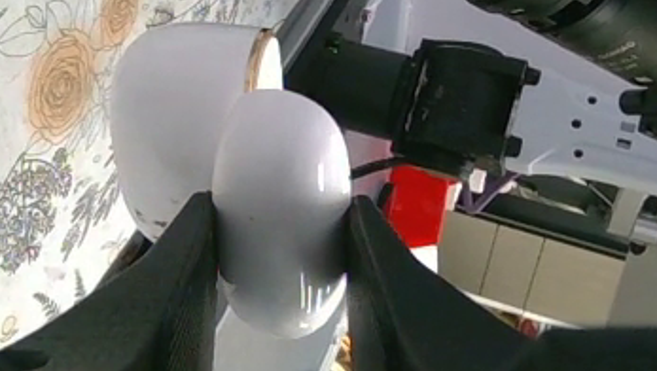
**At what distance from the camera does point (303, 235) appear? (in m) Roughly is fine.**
About 0.13 meters.

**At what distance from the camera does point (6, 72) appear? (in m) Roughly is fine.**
About 0.26 meters.

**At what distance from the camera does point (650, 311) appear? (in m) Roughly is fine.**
About 1.15 meters.

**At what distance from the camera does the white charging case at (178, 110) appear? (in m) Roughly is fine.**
About 0.14 meters.

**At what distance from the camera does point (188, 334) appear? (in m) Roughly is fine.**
About 0.09 meters.

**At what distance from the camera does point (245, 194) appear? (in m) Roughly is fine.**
About 0.13 meters.

